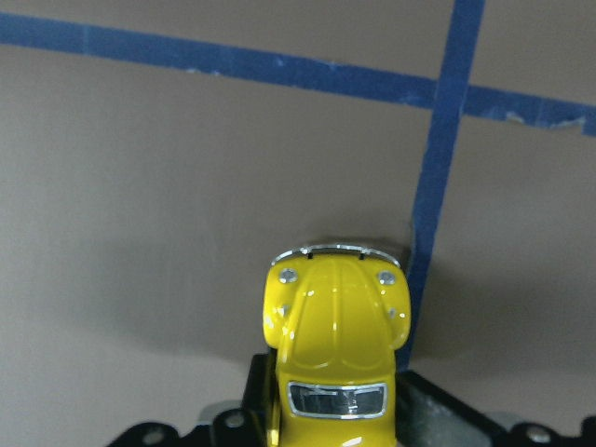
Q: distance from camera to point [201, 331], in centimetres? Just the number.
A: 16
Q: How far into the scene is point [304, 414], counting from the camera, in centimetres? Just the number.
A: 13
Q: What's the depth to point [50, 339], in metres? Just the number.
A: 0.16
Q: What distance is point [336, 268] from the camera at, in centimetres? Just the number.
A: 14
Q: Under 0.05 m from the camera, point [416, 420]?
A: no
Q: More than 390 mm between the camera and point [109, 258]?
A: no
